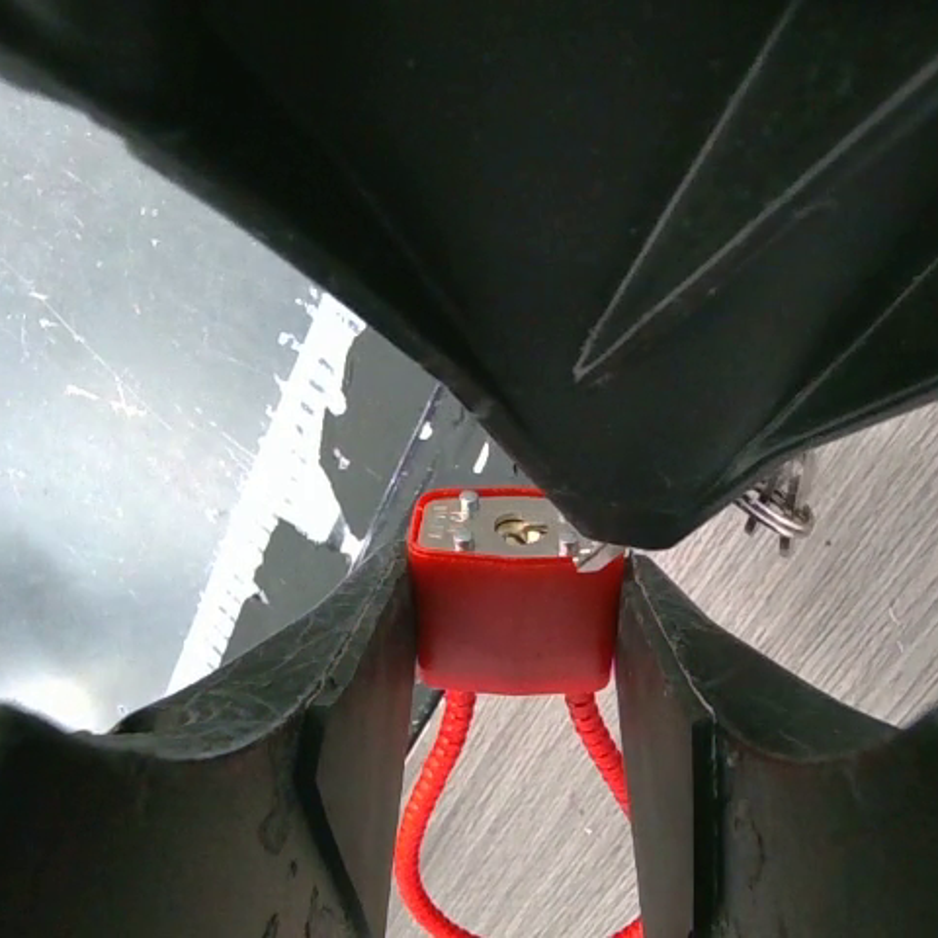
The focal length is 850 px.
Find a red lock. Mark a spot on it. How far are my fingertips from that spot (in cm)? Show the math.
Where the fingertips would meet: at (516, 567), depth ≈ 14.9 cm
Red lock: at (514, 614), depth ≈ 13.2 cm
Forward = object depth - fingertip depth = 13.2 - 14.9 = -1.7 cm
Right of the fingertips ≈ 0.0 cm
Down from the fingertips ≈ 0.5 cm
Straight-line distance = √(forward² + right² + down²) = √((-1.7)² + 0.0² + 0.5²) = 1.8 cm
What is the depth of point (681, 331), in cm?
6.9
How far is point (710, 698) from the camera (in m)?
0.083
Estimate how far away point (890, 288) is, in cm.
6.6
